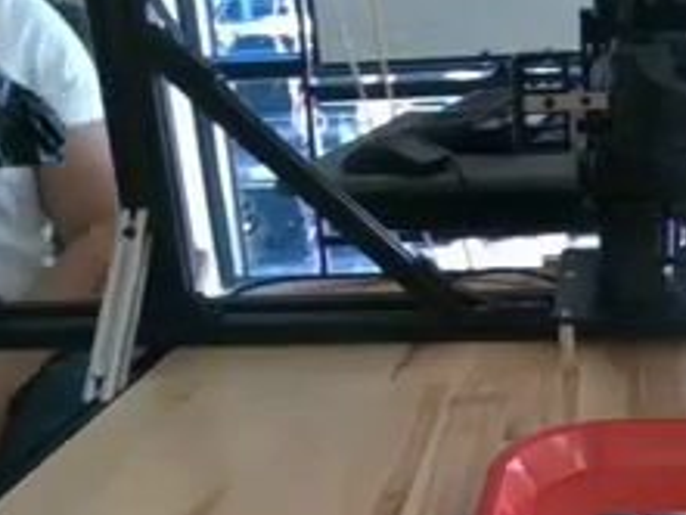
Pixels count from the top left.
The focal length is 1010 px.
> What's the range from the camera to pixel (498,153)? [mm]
Approximately 1193mm.
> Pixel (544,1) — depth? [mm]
Approximately 3187mm.
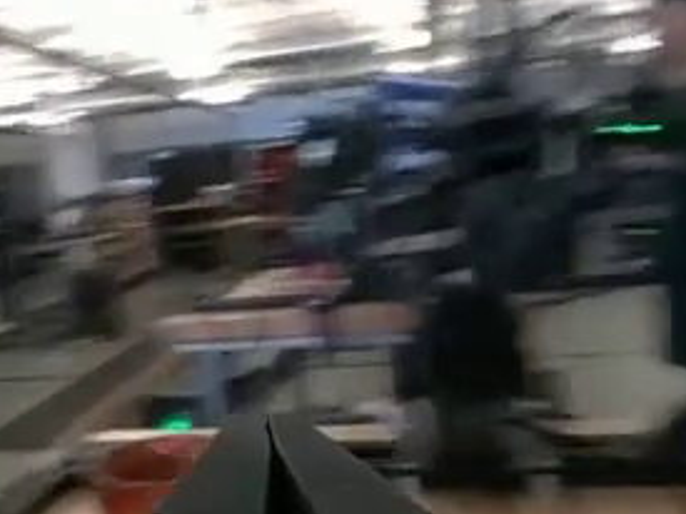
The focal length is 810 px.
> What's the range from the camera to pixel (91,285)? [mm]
Approximately 5034mm.
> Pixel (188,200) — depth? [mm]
Approximately 5088mm.
